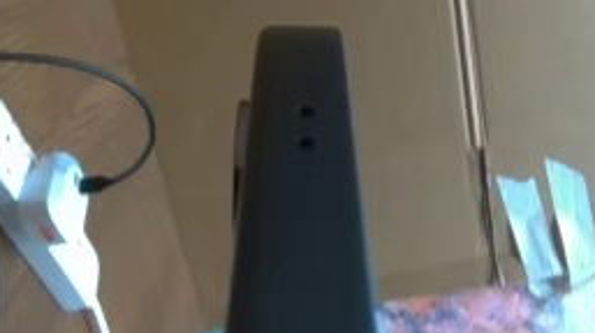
the spot at pixel <313, 262> depth (metres):
0.08
the spot at pixel <424, 327> → the spot at pixel <313, 262> length (metres):
1.12
depth reading for the spot at pixel <193, 179> (metres):
1.06
closest to lens, the spot at pixel <424, 327> or the spot at pixel <306, 253>:
spot at pixel <306, 253>
point-to-point distance the spot at pixel <306, 253>–the spot at pixel <591, 234> (metres):
1.10
additional distance the spot at pixel <591, 234> beyond the spot at pixel <272, 91> (metres):
0.98
measured depth of the spot at pixel <575, 119> (metres):
1.03
distance between the spot at pixel <272, 91> and the spot at pixel <575, 119> (metres):
0.99
